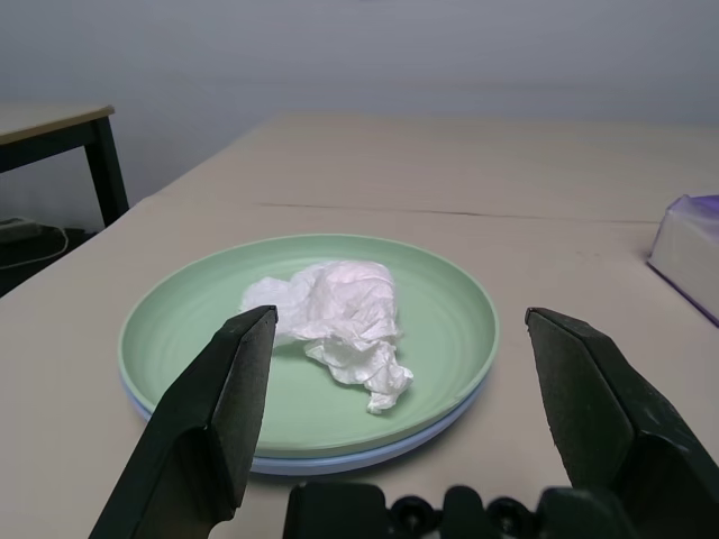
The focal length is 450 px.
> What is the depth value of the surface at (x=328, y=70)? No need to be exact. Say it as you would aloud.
fifty-two inches
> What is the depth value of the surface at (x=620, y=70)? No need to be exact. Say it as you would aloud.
forty-nine inches
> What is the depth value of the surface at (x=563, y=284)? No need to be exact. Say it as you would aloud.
thirteen inches
